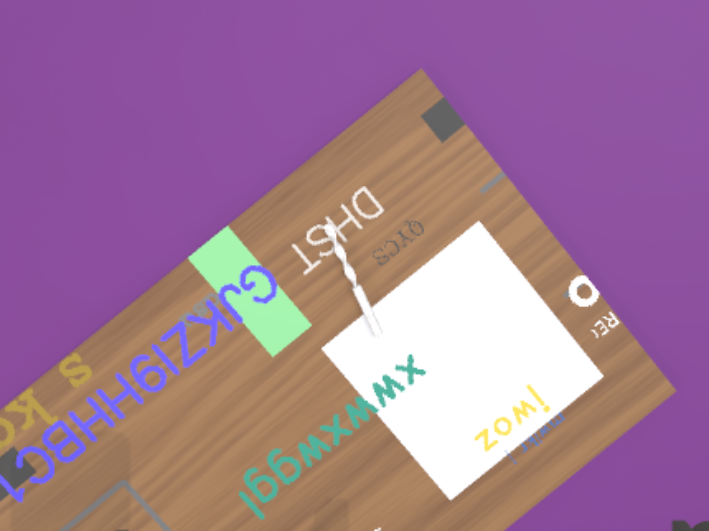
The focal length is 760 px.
Estimate how far the drill bit near (356,287) sits to the left or right of the gripper tips. Report lengths in cm. Round it. Positive means left.

2

Project the fingertip-to-drill bit near (356,287) vector onto the approach axis: how long is it (cm)? Round it.

22

